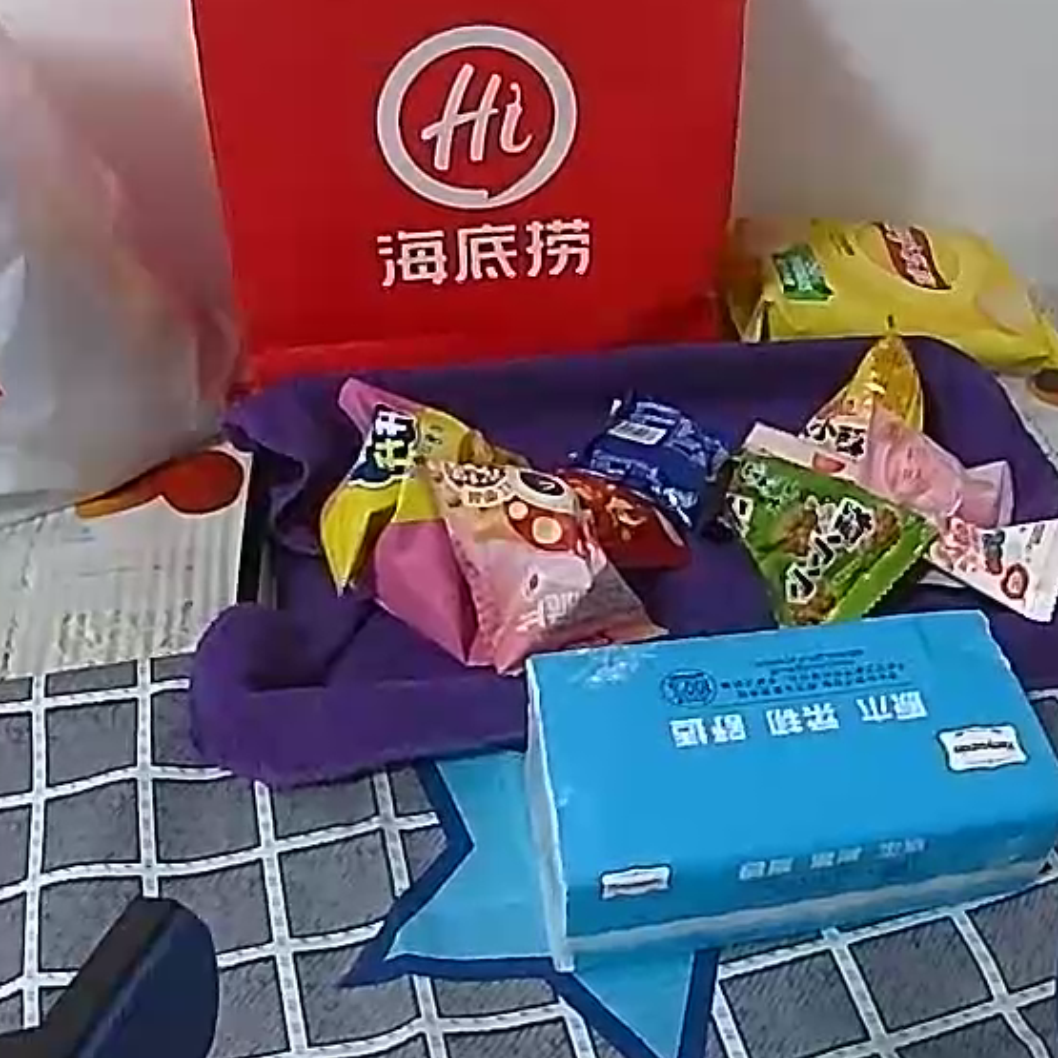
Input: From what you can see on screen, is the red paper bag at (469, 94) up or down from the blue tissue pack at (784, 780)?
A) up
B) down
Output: A
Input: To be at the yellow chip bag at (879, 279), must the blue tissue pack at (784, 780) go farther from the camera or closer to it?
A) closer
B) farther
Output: B
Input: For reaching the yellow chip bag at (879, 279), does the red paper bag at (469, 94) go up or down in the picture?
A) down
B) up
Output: A
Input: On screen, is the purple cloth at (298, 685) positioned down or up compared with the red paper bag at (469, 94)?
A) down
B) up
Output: A
